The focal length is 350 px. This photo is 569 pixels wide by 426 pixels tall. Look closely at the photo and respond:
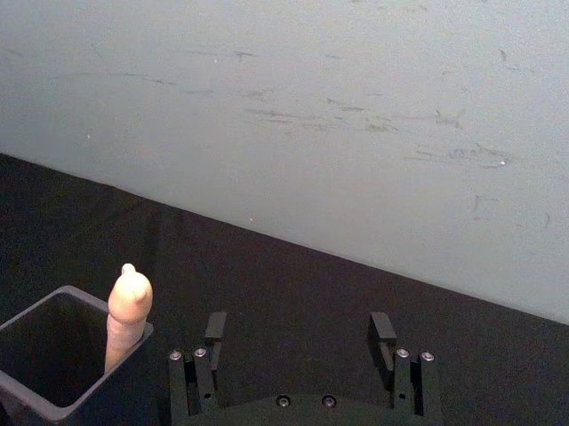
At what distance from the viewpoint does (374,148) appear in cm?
36.5

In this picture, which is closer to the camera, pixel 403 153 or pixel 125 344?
pixel 125 344

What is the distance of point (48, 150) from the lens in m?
0.590

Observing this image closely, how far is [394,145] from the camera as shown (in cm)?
35.5

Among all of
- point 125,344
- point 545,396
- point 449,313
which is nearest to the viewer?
point 125,344

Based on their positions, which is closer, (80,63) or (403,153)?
(403,153)

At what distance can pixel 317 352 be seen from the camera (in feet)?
1.032

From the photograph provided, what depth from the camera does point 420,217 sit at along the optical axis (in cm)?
37.6

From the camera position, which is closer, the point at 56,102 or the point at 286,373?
the point at 286,373

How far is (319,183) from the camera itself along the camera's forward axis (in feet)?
1.342

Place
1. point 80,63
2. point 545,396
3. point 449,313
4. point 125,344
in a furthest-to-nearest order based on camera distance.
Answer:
point 80,63, point 449,313, point 545,396, point 125,344

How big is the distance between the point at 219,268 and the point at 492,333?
28.8 centimetres

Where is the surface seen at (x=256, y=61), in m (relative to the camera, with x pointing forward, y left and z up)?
(0.377, 0.028, 0.164)

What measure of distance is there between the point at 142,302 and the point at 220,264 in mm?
264

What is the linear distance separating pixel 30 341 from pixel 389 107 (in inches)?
13.05

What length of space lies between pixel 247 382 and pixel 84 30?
0.471 metres

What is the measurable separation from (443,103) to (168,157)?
35.0 cm

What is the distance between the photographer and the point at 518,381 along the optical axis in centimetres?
29.8

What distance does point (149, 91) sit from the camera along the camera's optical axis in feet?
1.481

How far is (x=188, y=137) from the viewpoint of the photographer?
0.458 meters

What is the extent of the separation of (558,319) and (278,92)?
0.381 m

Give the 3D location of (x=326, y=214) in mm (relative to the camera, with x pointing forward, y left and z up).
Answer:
(424, -53, -1)

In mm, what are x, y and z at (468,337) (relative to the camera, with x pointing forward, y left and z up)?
(333, -179, -120)
